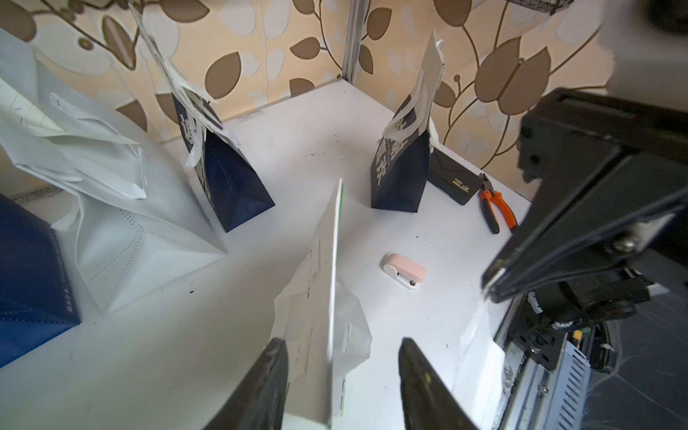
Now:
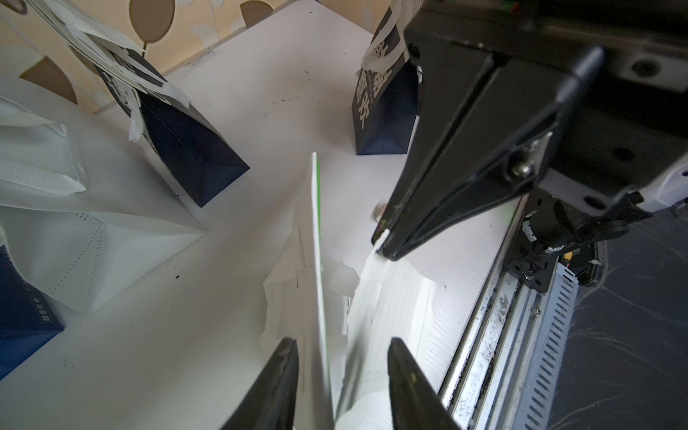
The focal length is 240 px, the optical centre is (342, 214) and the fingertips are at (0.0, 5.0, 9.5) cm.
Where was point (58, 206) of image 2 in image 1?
[124, 206]
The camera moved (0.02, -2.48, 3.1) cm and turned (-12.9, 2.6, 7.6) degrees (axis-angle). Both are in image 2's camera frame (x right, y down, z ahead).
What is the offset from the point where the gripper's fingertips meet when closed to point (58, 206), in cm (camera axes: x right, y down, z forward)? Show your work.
Same point in image 1: (124, 206)
Lens distortion: small
Without the rotation = (124, 206) rotated by (12.9, -2.6, -7.6) degrees = (96, 181)
Parallax in x = 96 - 58 = 38 px
Pixels from centre = 96 - 342 = -246 px
Depth = (focal length * move right - pixels from centre * move ahead) / parallax = (240 * 0.02 - (-246) * 3.1) / 38 = (4.8 - (-762.6)) / 38 = 767.4 / 38 = 20.2 cm
Right of the camera = (x - centre x) * depth / focal length = (58 - 342) * 20.2 / 240 = -23.9 cm
Down from the camera = (y - centre y) * depth / focal length = (206 - 214) * 20.2 / 240 = -0.7 cm
Offset = (right, down, depth) - fingertips = (-23.9, -0.7, 20.2) - (0.0, 5.0, 9.5) = (-23.9, -5.7, 10.7) cm
Between the fingers? no
